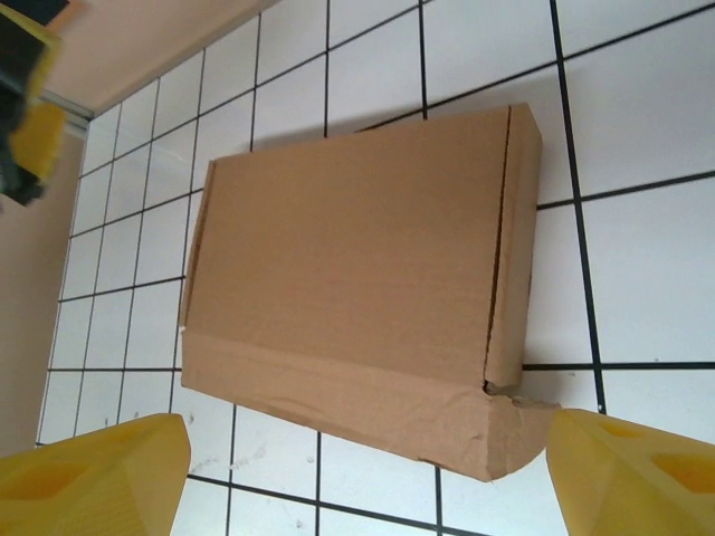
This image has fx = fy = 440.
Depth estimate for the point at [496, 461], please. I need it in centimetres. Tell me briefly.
From the lens, the point at [496, 461] is about 22.6 cm away.
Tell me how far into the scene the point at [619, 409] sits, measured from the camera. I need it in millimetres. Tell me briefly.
The point at [619, 409] sits 237 mm from the camera.
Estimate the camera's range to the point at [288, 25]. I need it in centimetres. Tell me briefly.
Along the camera's viewing axis, the point at [288, 25] is 46.7 cm out.
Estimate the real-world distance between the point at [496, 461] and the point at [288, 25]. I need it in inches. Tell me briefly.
As the crow flies, the point at [496, 461] to the point at [288, 25] is 18.0 in.
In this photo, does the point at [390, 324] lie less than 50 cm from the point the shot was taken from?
yes
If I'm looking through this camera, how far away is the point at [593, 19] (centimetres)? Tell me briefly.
The point at [593, 19] is at a depth of 28.5 cm.
